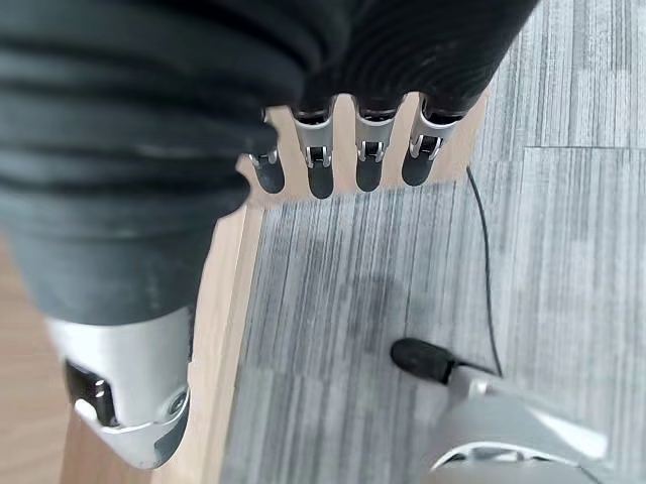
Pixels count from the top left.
Q1. So how far away from us is point x=610, y=150 in this picture (centimeters)? Round it. Format: JSON
A1. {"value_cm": 54}

Q2. So how far away from us is point x=535, y=209 in this picture (centimeters)? Round it. Format: JSON
A2. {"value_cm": 56}

Q3. So how far away from us is point x=551, y=140 in this picture (centimeters)? Round it. Format: JSON
A3. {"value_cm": 57}

Q4. So how far away from us is point x=81, y=368 in this picture (centimeters)? Round it. Format: JSON
A4. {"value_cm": 7}

Q5. So how far away from us is point x=595, y=195 in this picture (centimeters)? Round it. Format: JSON
A5. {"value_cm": 54}

